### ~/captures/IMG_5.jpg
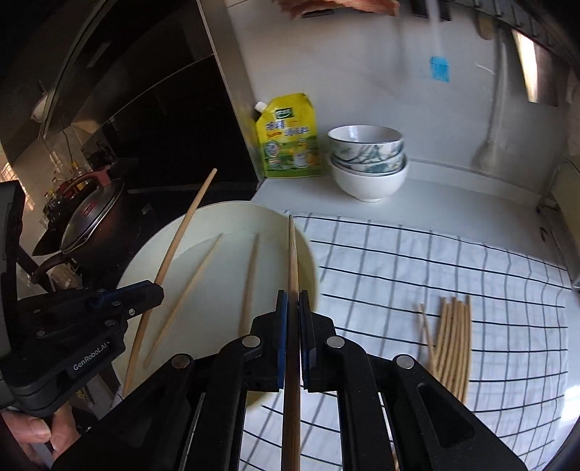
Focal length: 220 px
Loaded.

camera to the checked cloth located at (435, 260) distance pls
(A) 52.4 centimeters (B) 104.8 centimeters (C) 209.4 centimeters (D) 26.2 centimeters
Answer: D
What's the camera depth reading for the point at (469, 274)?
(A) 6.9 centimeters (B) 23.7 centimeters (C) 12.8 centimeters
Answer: B
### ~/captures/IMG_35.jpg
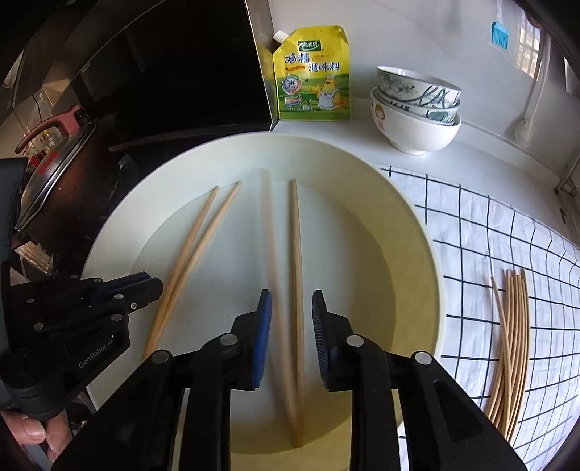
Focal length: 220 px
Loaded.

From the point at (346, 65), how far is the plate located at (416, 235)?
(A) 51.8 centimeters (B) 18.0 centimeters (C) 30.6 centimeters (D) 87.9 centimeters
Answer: C
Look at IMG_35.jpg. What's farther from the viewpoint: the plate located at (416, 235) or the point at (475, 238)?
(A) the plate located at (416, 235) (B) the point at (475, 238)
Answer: B
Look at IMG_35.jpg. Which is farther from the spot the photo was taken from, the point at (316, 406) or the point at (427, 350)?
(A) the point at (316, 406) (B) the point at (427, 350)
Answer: A
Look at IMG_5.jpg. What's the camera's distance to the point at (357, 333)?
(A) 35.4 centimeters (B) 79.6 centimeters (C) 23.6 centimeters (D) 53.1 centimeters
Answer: C
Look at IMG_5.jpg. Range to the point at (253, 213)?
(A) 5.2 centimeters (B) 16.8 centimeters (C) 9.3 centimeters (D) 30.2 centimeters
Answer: D
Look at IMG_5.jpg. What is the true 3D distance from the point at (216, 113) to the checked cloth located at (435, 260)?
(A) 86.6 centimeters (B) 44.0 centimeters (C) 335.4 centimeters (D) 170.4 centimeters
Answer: B
